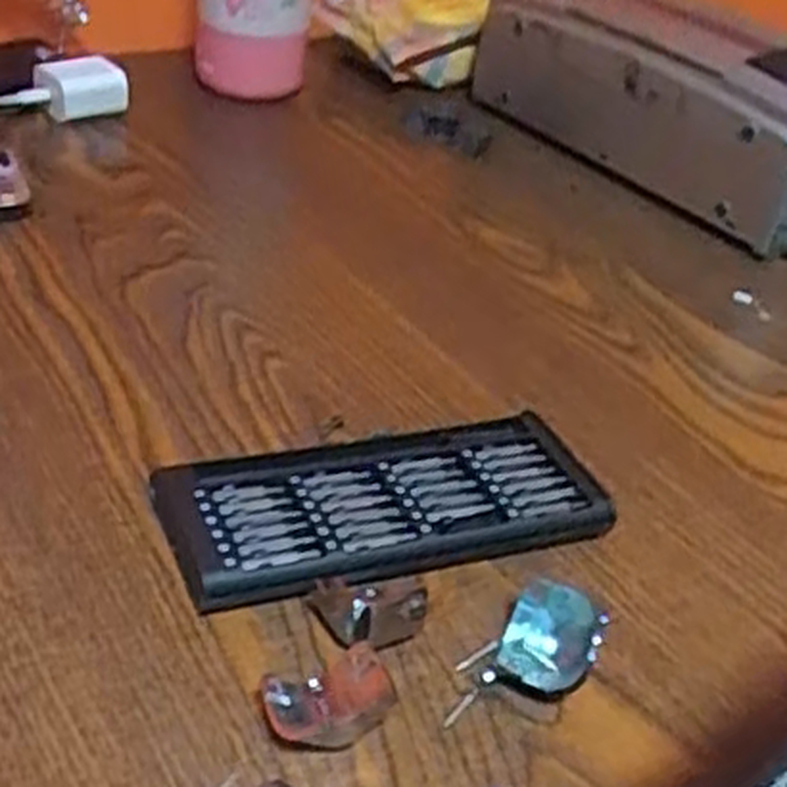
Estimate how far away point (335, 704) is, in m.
0.30
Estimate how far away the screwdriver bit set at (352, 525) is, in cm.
38.0
